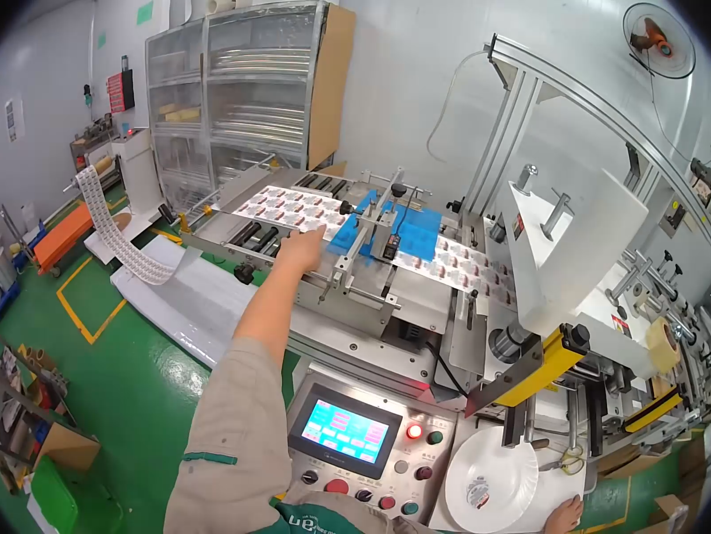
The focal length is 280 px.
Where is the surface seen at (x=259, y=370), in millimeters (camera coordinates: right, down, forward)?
(-99, 105, 255)

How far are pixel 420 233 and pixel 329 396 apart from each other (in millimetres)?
449

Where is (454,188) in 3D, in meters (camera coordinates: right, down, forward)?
(0.752, -0.598, 1.939)

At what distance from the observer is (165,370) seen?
4.087ft

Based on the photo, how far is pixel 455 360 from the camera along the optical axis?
0.446 m

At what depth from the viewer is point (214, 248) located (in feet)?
1.874

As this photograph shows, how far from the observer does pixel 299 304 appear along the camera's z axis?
0.564 meters

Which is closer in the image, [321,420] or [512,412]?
[512,412]

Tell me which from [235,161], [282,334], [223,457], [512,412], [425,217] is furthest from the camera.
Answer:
[235,161]

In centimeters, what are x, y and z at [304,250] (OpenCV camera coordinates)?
(-8.9, -2.9, 47.0)

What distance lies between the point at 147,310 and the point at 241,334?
1628 mm

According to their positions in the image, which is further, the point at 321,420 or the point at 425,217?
the point at 425,217

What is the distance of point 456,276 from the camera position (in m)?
0.598

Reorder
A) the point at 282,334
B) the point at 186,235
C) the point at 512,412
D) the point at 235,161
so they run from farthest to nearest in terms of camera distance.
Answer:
1. the point at 235,161
2. the point at 186,235
3. the point at 512,412
4. the point at 282,334

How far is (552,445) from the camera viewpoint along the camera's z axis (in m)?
0.463

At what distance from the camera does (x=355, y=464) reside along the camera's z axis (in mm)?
432

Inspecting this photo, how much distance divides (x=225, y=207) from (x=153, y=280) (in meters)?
1.310

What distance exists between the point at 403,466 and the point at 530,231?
1.786 feet

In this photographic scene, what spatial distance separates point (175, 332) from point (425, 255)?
1.496 meters

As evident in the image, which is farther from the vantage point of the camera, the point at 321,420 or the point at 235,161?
the point at 235,161

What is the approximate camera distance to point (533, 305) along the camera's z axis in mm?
387

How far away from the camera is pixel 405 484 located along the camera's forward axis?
415 mm

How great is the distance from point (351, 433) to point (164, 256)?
190.3 centimetres
